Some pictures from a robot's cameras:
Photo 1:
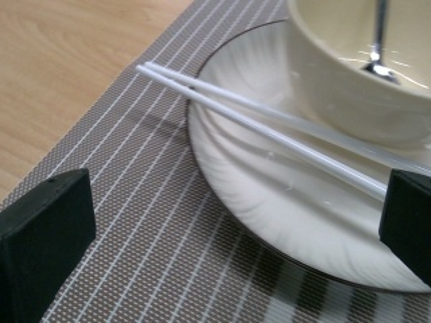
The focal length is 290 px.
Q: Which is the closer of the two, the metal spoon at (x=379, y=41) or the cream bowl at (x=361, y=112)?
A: The cream bowl
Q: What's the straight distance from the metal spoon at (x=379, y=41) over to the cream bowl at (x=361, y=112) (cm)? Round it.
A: 7 cm
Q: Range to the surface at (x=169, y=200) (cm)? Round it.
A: 16 cm
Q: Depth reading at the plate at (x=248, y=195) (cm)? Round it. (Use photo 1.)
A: 15 cm
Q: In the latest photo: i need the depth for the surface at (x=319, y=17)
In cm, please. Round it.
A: 17 cm
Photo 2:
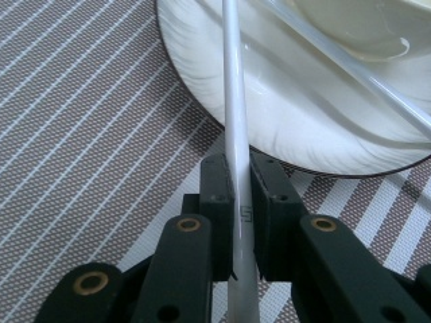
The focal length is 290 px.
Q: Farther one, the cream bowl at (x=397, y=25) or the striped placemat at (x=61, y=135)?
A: The striped placemat
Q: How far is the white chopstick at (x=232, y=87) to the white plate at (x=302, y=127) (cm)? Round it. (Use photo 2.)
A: 6 cm
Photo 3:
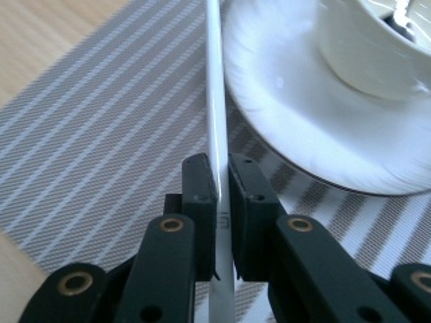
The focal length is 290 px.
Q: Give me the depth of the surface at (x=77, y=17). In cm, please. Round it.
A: 21 cm
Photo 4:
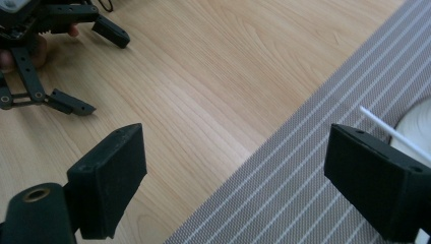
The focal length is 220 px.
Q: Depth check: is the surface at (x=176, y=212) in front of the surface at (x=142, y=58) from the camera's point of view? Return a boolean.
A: True
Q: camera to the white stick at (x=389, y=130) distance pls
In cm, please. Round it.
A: 18 cm
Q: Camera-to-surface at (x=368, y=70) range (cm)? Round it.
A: 24 cm
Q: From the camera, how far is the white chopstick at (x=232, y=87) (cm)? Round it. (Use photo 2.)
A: 12 cm
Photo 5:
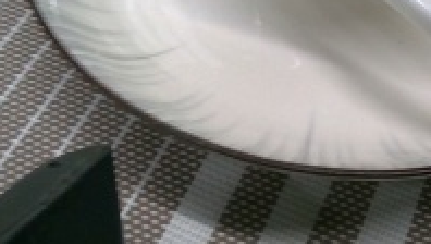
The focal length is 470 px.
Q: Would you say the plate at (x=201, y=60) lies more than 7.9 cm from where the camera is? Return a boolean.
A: True
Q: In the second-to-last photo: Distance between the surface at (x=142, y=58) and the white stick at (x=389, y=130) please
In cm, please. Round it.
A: 26 cm
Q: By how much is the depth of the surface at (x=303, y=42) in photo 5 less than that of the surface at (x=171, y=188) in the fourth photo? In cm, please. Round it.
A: 6 cm
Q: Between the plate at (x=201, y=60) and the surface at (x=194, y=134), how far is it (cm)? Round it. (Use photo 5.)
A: 4 cm
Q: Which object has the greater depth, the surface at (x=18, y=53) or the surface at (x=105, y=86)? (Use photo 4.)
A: The surface at (x=105, y=86)
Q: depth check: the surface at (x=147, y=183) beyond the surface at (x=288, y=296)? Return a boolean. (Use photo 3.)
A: True
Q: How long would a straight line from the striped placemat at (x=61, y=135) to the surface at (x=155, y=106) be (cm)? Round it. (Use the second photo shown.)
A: 5 cm
